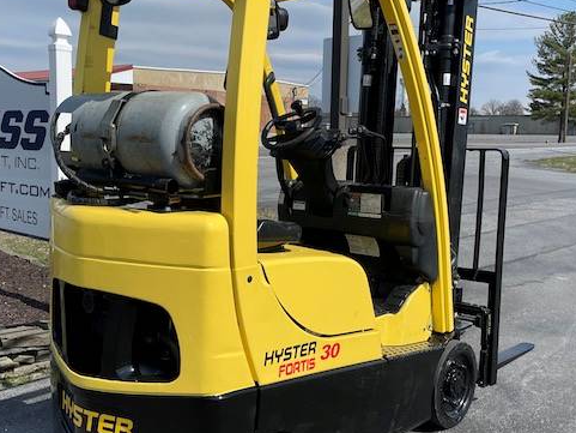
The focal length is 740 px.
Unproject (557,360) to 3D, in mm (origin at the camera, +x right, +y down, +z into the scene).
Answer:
(2173, 1160, 6012)

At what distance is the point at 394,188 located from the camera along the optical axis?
4.09 meters

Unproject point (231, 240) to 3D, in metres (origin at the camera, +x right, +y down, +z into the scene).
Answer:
(-0.22, 0.09, 2.84)

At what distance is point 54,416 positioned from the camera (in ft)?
11.2

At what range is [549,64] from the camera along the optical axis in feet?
245

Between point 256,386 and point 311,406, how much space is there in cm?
37

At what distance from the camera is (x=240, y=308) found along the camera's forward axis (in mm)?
2895

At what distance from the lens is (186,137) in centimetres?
295

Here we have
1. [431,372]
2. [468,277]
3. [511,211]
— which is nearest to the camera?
[431,372]

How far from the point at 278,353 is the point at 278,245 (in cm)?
47

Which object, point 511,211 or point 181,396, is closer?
point 181,396

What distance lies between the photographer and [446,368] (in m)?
4.27

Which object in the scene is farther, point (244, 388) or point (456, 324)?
point (456, 324)

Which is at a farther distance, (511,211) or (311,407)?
(511,211)

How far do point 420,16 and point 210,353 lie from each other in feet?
8.92

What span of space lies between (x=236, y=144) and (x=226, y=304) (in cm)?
61

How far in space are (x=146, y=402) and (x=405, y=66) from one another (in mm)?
2065

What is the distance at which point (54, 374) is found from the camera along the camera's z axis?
3.49 meters

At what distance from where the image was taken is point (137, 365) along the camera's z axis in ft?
10.2

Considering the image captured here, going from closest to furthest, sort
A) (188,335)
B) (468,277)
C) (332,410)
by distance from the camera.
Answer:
(188,335), (332,410), (468,277)

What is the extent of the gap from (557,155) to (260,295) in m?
38.2

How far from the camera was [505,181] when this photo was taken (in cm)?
476

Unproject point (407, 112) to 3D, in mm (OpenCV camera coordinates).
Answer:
(709, -617, 4432)
